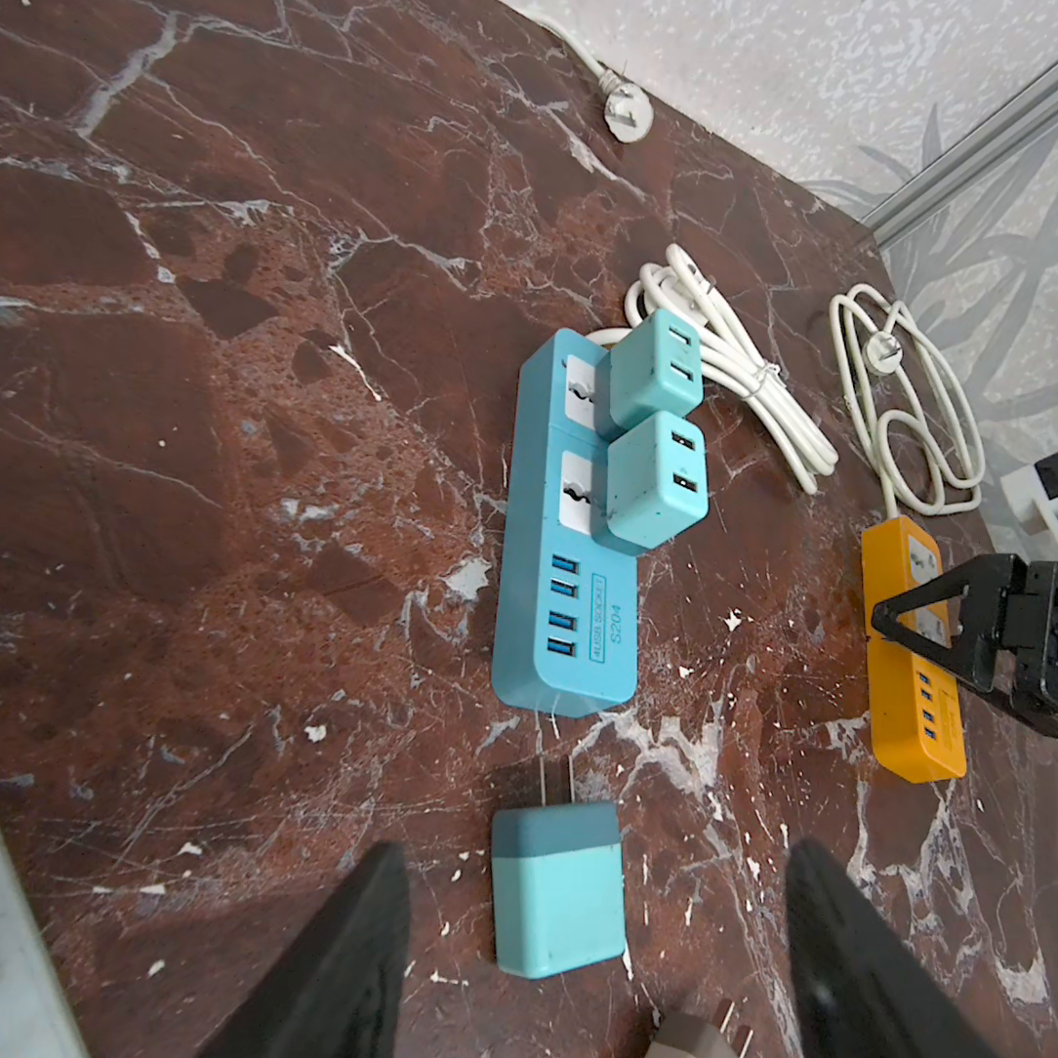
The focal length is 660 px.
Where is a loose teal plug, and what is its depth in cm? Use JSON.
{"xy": [558, 886], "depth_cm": 21.8}
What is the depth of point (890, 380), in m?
0.619
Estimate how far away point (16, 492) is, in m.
0.186
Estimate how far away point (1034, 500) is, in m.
0.392
